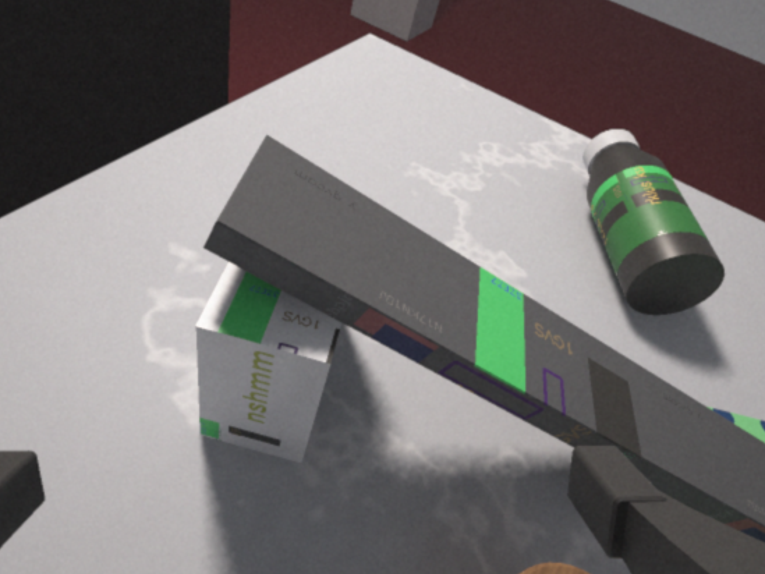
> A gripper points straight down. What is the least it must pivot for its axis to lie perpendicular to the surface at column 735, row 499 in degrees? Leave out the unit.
19
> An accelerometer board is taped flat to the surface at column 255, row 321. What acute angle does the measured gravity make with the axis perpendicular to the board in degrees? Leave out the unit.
0
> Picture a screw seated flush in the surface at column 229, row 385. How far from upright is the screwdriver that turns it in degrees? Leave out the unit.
90
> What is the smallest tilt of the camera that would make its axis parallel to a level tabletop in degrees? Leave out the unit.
44
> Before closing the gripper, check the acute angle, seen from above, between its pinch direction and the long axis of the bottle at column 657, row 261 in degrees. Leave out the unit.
88
